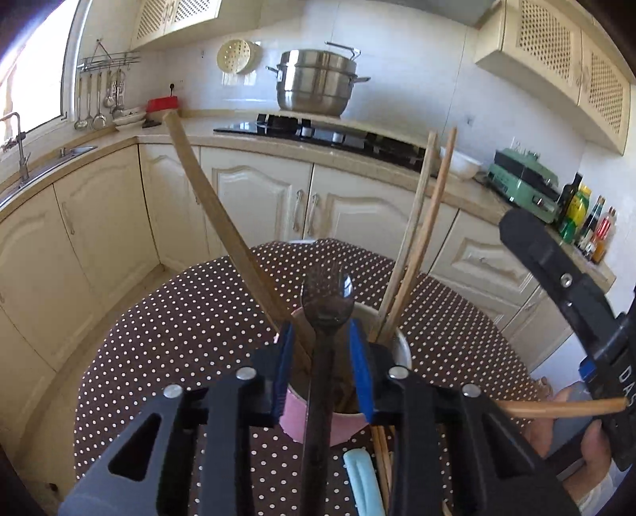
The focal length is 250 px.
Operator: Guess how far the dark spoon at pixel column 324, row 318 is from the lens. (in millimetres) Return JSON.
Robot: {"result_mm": 138}
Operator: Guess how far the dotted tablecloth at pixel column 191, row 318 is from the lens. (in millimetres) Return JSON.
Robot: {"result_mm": 248}
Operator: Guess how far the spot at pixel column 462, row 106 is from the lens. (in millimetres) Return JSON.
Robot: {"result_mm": 774}
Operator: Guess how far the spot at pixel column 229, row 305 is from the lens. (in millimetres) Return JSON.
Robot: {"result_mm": 276}
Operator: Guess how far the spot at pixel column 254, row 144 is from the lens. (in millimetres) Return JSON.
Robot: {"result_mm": 628}
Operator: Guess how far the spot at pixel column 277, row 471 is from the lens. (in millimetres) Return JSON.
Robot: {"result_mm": 146}
